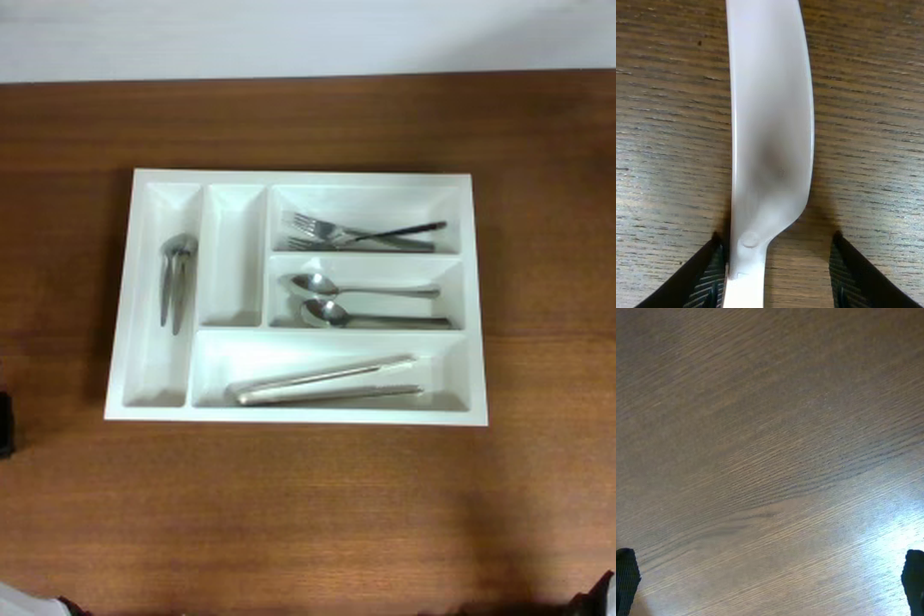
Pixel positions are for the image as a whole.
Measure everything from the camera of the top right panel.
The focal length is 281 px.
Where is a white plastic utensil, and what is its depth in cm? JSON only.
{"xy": [768, 127], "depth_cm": 7.5}
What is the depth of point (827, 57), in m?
0.07
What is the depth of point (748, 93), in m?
0.07
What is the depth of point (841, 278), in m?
0.08
